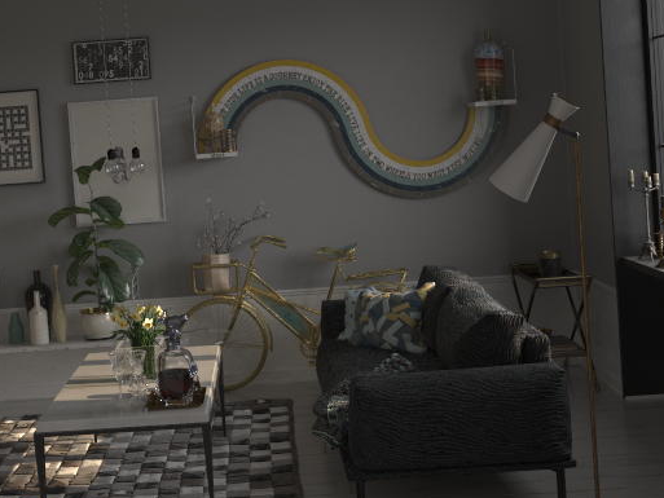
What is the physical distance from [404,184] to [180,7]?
5.98ft

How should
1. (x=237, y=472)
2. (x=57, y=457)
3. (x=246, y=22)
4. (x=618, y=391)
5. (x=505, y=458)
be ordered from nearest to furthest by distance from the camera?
(x=505, y=458)
(x=237, y=472)
(x=57, y=457)
(x=618, y=391)
(x=246, y=22)

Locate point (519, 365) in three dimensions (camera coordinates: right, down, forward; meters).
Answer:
(0.77, 0.48, 4.89)

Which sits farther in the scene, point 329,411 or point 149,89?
point 149,89

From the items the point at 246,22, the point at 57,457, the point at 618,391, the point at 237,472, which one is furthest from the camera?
the point at 246,22

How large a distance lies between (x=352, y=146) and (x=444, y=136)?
59 cm

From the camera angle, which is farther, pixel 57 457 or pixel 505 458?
pixel 57 457

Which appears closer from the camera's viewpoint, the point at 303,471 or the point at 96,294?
the point at 303,471

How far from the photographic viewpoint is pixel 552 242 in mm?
7492

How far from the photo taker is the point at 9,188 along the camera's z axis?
7236mm

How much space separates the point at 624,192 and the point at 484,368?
6.71 feet

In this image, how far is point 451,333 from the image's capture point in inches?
211

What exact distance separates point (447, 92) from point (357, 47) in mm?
638

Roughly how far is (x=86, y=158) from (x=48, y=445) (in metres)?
1.96

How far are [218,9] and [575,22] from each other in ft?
7.23

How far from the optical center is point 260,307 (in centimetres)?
742

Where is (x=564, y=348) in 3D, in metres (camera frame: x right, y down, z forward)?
(1.35, 0.57, 6.91)

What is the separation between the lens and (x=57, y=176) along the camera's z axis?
7246 millimetres

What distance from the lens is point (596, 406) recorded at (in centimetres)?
649

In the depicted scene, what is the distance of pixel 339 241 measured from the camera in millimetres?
7406

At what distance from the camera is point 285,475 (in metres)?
5.46

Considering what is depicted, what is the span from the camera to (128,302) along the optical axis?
289 inches

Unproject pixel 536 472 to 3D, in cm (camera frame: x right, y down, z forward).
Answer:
(92, 101, 539)
